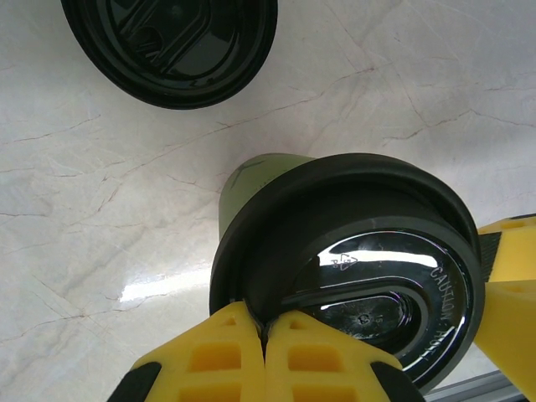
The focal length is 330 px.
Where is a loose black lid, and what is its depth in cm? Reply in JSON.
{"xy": [172, 47], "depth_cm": 15.6}
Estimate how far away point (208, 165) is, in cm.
19.6
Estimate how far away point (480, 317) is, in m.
0.099
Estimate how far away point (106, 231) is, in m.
0.193
